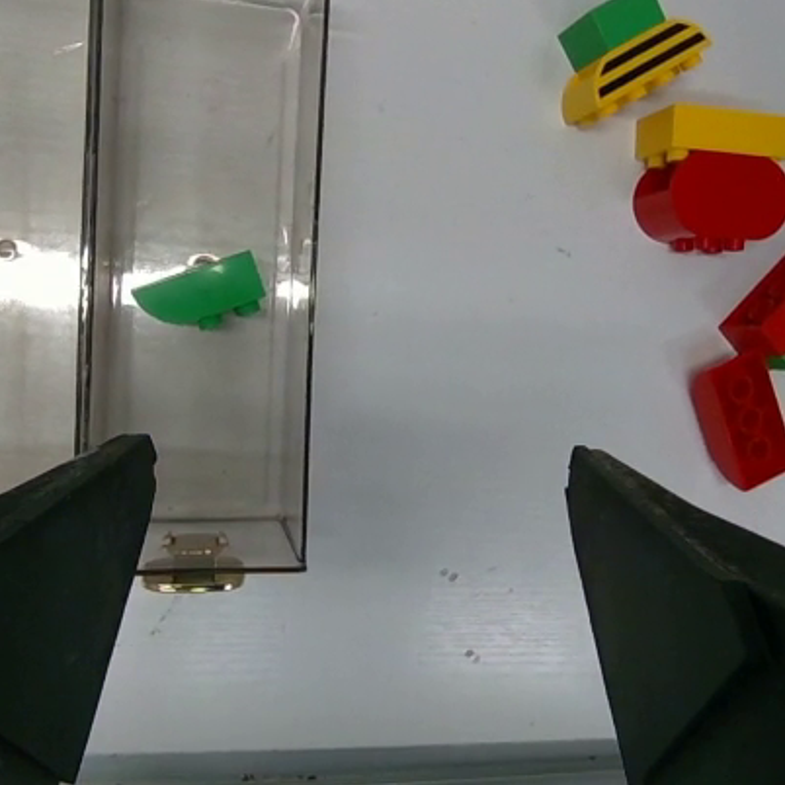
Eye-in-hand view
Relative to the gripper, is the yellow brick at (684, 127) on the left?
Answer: no
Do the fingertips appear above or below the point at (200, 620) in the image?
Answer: above
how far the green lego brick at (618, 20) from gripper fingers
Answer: approximately 26.5 centimetres
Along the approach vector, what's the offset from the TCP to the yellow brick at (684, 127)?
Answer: approximately 21.7 centimetres
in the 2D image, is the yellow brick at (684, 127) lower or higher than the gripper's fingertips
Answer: higher
